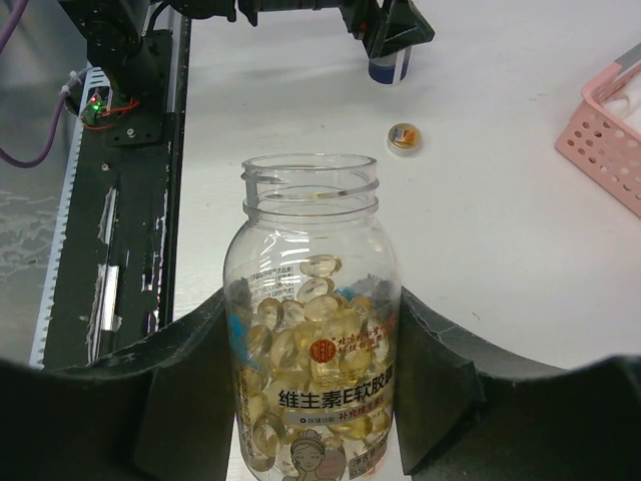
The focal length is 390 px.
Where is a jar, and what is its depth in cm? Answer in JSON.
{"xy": [312, 285], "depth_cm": 9.3}
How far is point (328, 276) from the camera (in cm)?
9.2
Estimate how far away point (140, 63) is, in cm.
46.0
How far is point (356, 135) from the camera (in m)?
0.48
